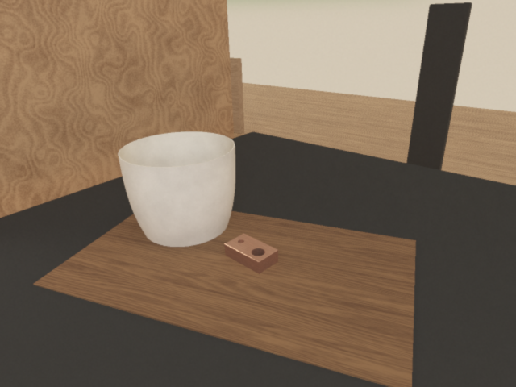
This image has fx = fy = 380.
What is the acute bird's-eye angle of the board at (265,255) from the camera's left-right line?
Roughly 43°.
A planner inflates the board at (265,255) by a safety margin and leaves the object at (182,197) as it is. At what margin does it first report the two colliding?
Roughly 3.9 cm.
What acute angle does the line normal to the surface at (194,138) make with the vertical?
Roughly 90°.
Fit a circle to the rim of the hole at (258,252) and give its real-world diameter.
Roughly 1.9 cm.
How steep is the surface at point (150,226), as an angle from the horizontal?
Roughly 77°.
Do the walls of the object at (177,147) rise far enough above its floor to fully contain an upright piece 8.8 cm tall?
Yes.
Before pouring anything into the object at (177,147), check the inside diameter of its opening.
Roughly 16.4 cm.
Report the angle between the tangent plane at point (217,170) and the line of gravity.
Roughly 1°.
